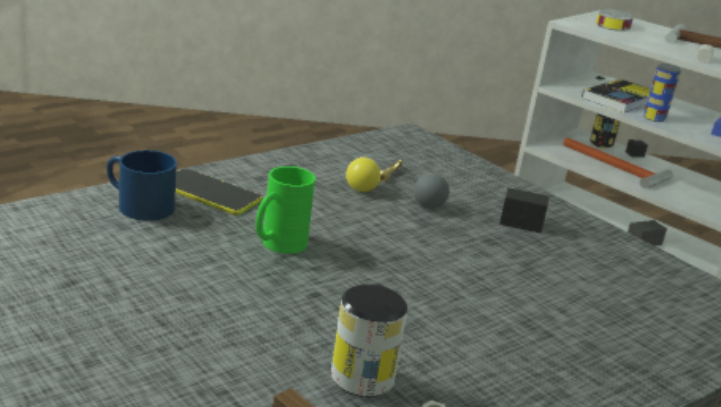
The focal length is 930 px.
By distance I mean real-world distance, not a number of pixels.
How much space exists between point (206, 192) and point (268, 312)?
338 millimetres

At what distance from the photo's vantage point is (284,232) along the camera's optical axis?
1319 millimetres

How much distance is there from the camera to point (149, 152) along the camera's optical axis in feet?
4.616

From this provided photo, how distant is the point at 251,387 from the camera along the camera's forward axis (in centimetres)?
104.9

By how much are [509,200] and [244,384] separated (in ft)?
1.982

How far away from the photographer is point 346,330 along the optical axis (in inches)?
40.74

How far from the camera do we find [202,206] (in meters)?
1.433

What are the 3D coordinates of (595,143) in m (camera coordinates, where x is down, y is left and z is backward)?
(-0.164, -0.635, -2.644)

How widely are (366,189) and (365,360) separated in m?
0.535

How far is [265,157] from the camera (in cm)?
163.3

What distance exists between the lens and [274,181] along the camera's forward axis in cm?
129.4

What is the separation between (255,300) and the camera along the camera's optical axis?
1214mm

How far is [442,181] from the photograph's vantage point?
4.941 feet

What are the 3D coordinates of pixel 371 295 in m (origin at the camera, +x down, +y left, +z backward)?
(0.103, -0.012, -1.053)

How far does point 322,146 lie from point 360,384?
73.0 centimetres

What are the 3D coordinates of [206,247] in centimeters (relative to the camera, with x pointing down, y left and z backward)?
(6.4, 22.0, -131.9)
